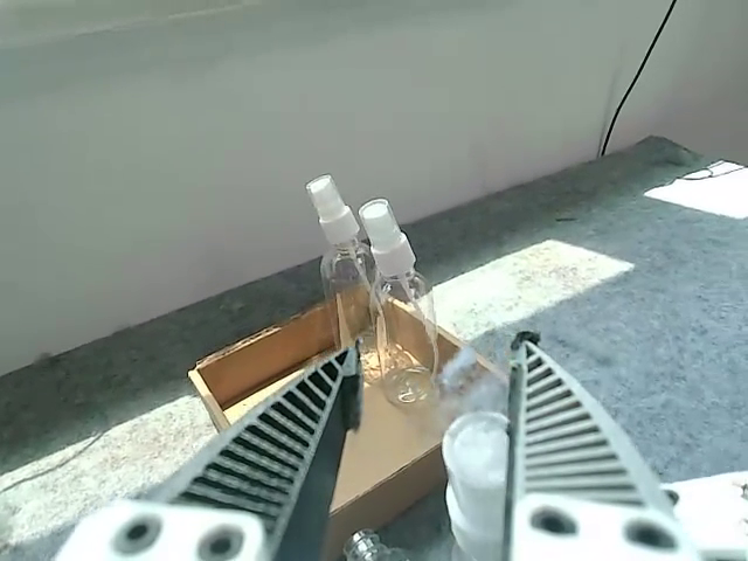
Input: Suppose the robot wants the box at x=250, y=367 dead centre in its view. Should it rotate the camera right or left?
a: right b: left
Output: b
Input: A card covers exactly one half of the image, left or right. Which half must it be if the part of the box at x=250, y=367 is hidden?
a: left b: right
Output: a
